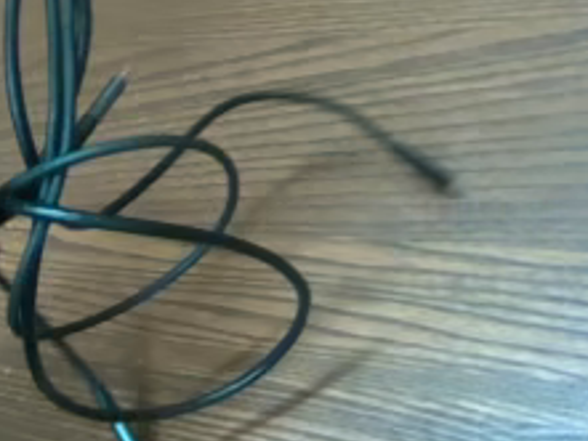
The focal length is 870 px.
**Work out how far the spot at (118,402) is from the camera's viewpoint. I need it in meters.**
Roughly 0.408 meters from the viewpoint.

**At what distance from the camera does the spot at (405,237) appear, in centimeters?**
Close to 39.6 centimeters.

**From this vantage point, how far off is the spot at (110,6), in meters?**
Its depth is about 0.543 meters.

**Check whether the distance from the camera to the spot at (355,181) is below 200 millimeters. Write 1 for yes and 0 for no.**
0

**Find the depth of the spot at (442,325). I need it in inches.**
It's about 14.7 inches away.

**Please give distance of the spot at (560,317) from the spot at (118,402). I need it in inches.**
7.9 inches

